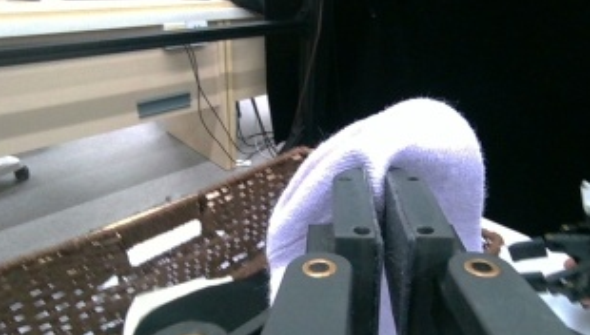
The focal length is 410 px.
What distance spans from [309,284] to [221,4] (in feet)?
5.894

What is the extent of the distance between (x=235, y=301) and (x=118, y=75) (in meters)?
1.349

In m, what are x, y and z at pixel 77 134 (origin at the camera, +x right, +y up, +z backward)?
(-0.761, 0.116, -1.523)

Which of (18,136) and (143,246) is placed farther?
(18,136)

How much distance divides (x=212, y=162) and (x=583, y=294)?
184.6 centimetres

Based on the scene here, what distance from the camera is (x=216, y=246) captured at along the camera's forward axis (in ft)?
1.517

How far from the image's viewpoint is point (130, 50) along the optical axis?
1157mm

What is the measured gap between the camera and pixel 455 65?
4.303ft

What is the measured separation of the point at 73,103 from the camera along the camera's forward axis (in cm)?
147.9

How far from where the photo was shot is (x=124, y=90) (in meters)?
1.577

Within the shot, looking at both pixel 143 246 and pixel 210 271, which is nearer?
pixel 143 246

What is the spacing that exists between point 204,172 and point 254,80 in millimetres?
485

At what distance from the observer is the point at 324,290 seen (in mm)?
63

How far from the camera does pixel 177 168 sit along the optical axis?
2.012 metres

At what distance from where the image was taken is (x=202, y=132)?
205.0 cm

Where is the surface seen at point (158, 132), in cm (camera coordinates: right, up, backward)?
(-74.6, 19.3, -236.9)

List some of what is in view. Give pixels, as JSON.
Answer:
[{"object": "sock", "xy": [423, 141]}]

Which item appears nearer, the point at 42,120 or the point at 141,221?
the point at 141,221
